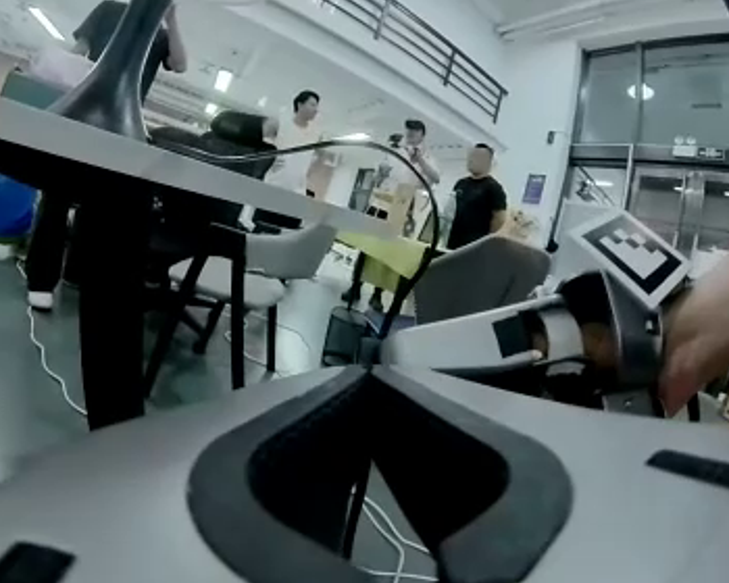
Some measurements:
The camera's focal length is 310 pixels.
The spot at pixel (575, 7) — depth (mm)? roughly 2701 millimetres
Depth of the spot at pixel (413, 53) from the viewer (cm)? roughly 326.4 centimetres
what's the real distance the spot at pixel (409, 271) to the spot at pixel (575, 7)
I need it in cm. roughly 487.9 centimetres
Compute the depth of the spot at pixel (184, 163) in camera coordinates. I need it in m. roughly 0.126 metres
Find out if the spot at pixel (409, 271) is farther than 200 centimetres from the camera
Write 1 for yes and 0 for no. 0
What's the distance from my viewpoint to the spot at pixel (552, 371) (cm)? roughly 14.7 centimetres
